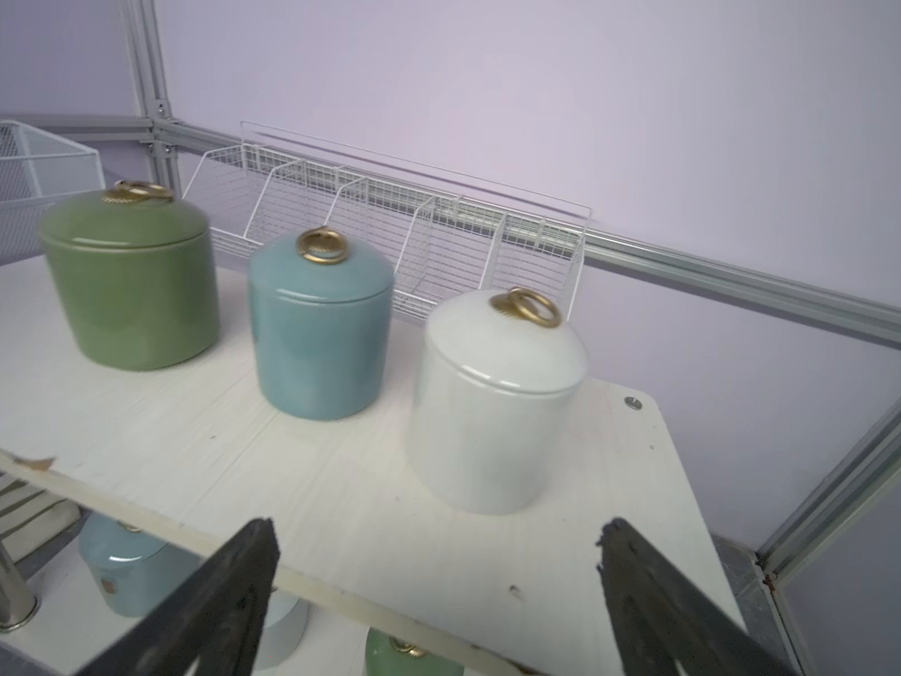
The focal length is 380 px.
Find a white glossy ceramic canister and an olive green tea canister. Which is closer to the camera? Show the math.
White glossy ceramic canister: pixel (503, 369), depth ≈ 14.8 cm
Olive green tea canister: pixel (127, 243), depth ≈ 18.6 cm
Comparison: 14.8 < 18.6
Closer to the camera: white glossy ceramic canister
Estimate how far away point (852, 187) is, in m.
0.40
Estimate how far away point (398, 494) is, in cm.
18.9
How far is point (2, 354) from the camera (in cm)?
22.1
